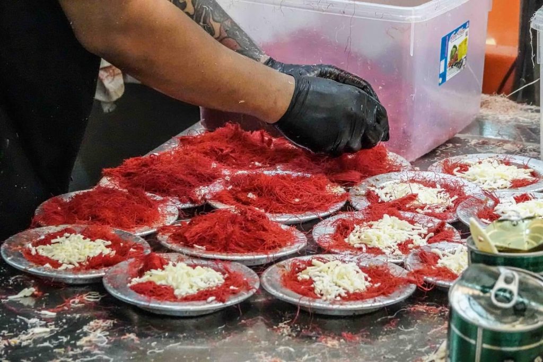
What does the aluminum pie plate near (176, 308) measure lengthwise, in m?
It's 0.18 m long.
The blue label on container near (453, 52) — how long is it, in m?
Around 0.11 m long.
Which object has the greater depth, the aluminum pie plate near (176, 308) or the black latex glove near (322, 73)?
I'd go with the black latex glove.
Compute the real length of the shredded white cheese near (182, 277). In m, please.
Maybe 0.11 m.
